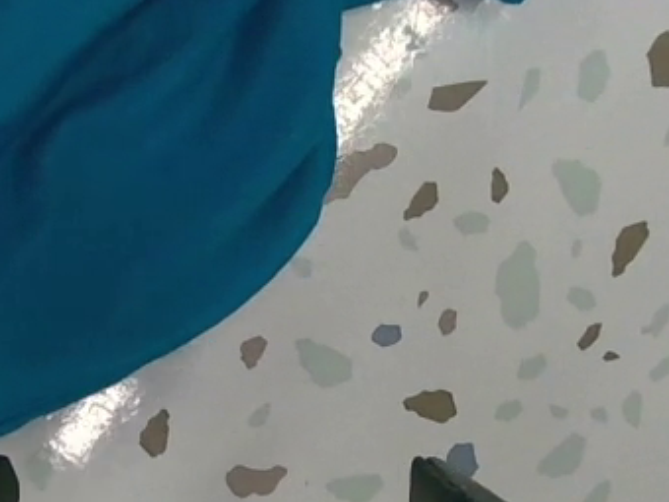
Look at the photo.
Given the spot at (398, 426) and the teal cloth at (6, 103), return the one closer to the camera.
the teal cloth at (6, 103)
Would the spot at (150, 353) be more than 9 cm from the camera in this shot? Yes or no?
yes
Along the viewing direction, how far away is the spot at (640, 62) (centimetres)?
about 25.0 cm
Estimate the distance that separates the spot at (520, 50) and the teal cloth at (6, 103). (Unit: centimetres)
about 14.4 cm
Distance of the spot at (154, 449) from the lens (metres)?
about 0.223 m
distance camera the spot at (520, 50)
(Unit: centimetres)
about 23.7 cm
